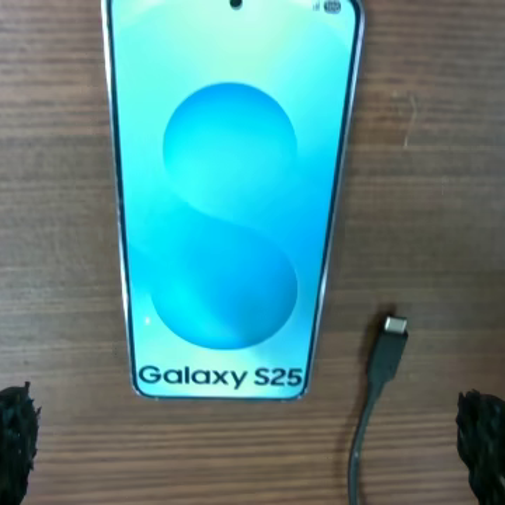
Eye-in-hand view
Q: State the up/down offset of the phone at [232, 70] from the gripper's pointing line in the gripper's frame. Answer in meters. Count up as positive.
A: 0.062
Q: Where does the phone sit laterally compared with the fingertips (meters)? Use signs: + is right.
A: -0.006
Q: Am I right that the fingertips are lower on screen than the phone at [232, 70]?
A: yes
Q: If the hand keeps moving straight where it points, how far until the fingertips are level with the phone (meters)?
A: 0.067
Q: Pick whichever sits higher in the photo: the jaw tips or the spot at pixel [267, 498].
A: the jaw tips
